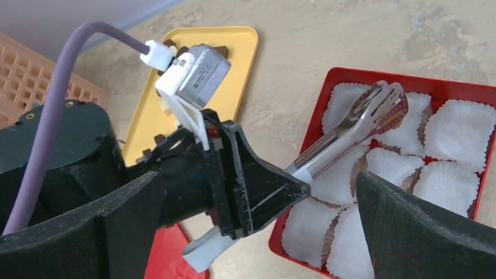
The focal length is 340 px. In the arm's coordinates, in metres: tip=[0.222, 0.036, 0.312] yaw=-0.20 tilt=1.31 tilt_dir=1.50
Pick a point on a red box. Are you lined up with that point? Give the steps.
Red box: at (444, 90)
Where the gripper would land if lowered vertically: (364, 240)
Offset right in the picture ≈ 0.117 m
Offset up in the picture ≈ 0.163 m
Picture right, in the arm's axes = (cos(yaw), sin(yaw)) = (cos(-0.20), sin(-0.20)) = (0.980, -0.199)
Picture up, in the arm's axes = (-sin(yaw), cos(yaw)) = (0.199, 0.980)
Move = offset right · picture right + offset up · picture up = 0.117 · (0.980, -0.199) + 0.163 · (0.199, 0.980) = (0.147, 0.136) m
New position = tip + move = (0.222, 0.036) + (0.147, 0.136) = (0.369, 0.172) m
Length of the move = √(0.147² + 0.136²) = 0.200 m
Lined up (within 0.02 m)? 0.200 ≥ 0.02, so no
